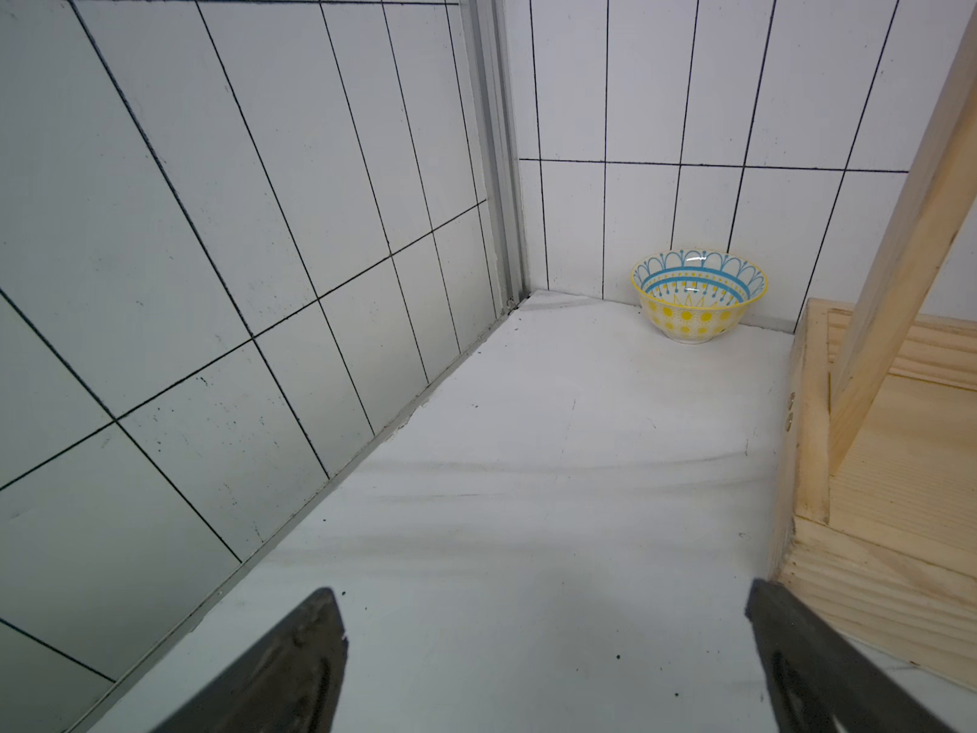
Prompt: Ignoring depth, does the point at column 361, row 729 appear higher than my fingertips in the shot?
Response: no

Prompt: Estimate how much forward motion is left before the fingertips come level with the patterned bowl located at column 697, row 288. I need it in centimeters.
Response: 33.9 cm

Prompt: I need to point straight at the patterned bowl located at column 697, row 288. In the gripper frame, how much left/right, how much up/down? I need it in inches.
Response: right: 6.4 in, down: 1.2 in

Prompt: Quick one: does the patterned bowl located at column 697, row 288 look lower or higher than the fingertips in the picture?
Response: higher

